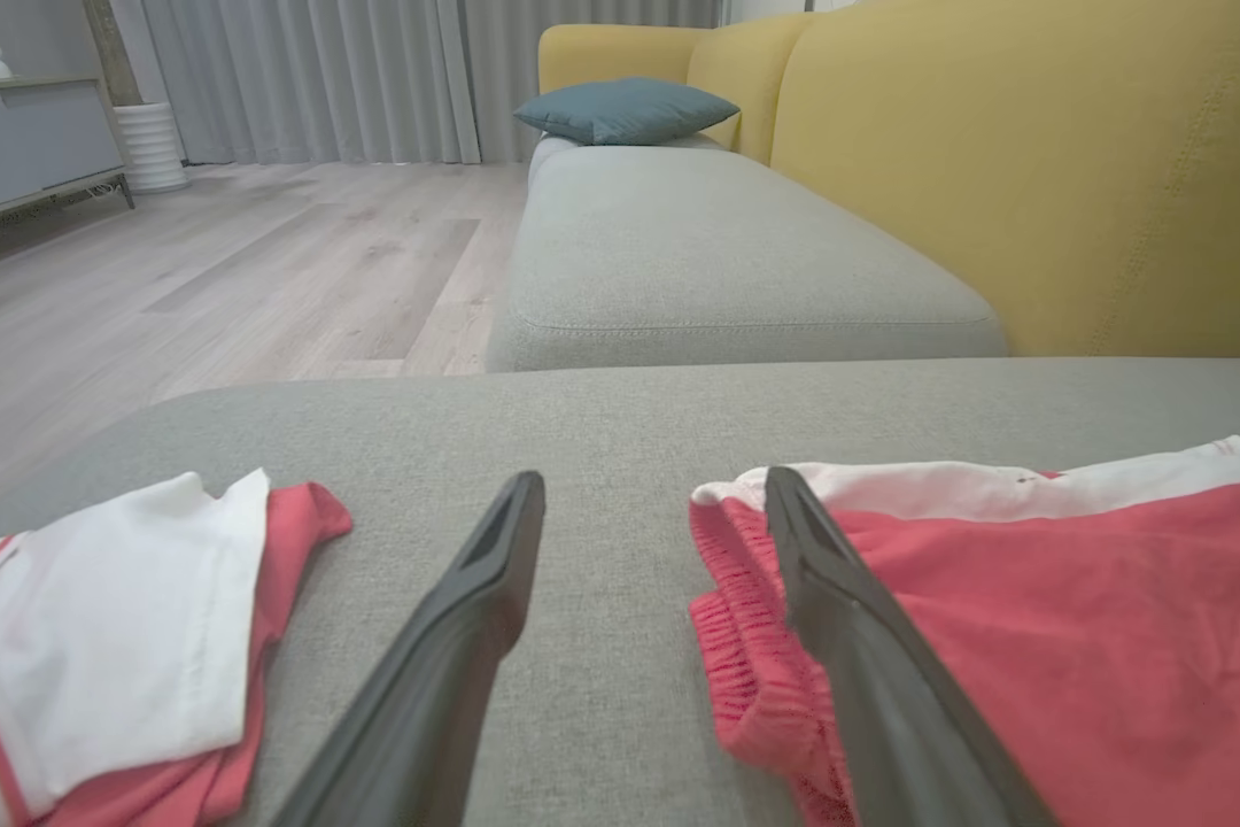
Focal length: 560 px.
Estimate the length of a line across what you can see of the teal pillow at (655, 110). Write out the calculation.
Real span ≈ 64.8 cm
Endpoints: (517, 110), (738, 110)
Span in pixels = 738 - 517 = 221 px
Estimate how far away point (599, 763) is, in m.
0.160
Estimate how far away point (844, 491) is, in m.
0.229
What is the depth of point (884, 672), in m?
0.067
